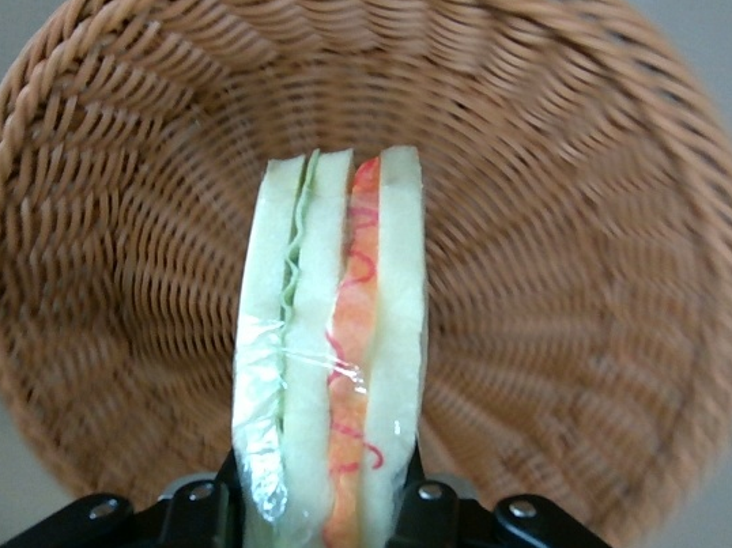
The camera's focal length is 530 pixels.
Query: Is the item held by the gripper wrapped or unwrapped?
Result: Wrapped in clear plastic
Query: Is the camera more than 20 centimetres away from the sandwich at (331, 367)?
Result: No.
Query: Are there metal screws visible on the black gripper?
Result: Yes, the black gripper has visible metal screws.
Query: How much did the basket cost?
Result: Can't tell from the photo
